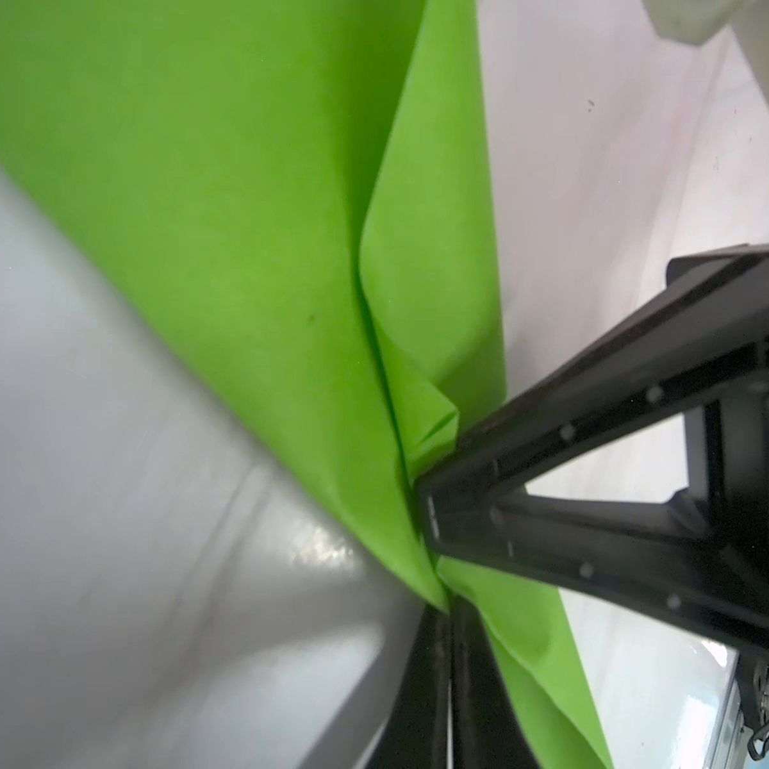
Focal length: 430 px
Give the fingertip-relative position of the green paper at x=248, y=148, gripper frame. Answer in cm. Spell it out. left by three centimetres / up by nine centimetres / forward by one centimetre
